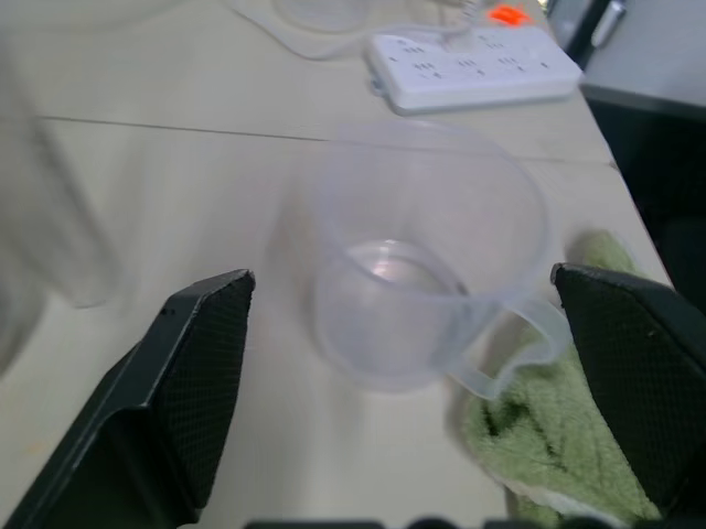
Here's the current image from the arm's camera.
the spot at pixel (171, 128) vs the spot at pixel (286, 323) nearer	The spot at pixel (286, 323)
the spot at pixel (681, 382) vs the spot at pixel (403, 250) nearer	The spot at pixel (681, 382)
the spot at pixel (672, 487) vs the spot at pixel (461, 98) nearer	The spot at pixel (672, 487)
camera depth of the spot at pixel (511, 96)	38.8 cm
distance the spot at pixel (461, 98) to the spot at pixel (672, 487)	35.4 cm
